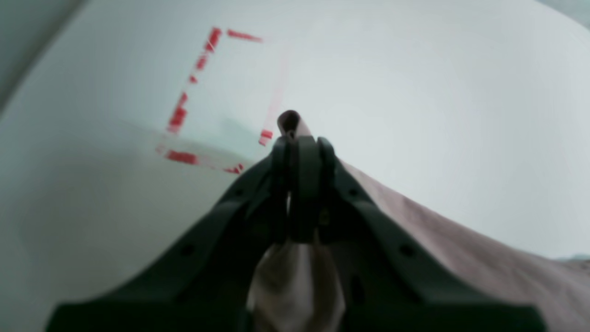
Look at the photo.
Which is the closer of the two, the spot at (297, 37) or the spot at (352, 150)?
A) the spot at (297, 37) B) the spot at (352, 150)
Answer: B
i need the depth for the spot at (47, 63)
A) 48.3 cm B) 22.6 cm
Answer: B
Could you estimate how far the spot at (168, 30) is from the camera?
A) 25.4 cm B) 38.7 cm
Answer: A
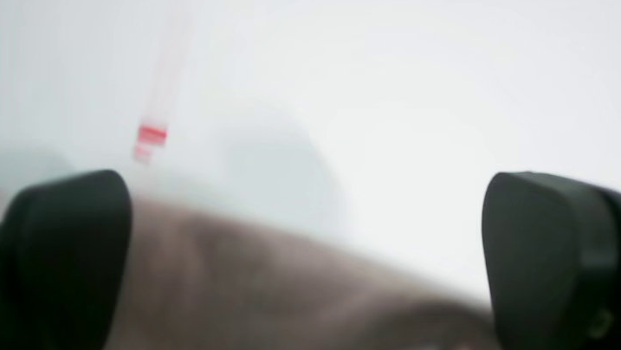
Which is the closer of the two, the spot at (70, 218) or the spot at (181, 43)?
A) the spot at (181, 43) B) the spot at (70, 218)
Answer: B
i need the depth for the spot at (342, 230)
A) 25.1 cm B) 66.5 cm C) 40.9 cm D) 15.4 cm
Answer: D
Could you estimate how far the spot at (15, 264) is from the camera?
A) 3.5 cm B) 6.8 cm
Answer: B
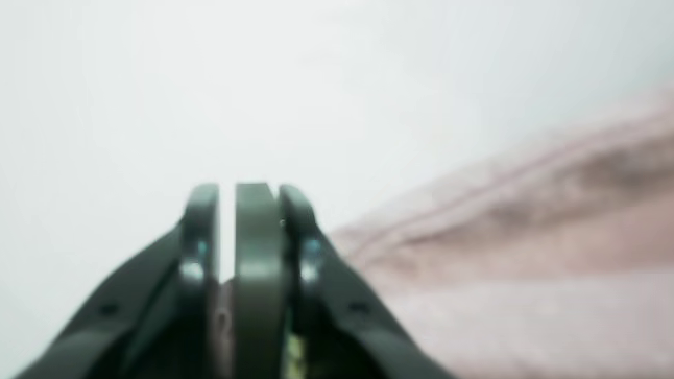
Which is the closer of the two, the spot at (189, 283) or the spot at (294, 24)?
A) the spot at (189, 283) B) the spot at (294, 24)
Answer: A
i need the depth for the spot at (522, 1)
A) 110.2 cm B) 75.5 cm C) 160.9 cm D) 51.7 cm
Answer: D
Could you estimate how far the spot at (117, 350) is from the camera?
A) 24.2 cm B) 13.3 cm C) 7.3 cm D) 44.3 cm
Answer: C
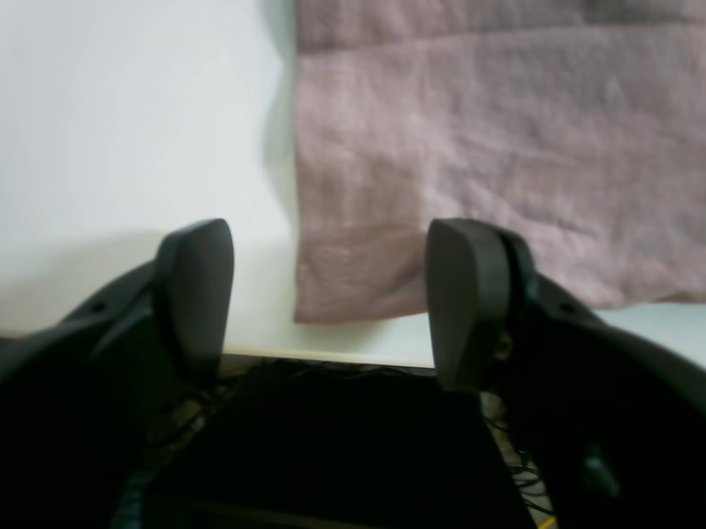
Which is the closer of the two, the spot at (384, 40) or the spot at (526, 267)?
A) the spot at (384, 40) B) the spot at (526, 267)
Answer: B
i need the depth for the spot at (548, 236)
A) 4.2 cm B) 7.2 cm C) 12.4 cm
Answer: C
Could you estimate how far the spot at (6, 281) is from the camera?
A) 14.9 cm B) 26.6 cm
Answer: A
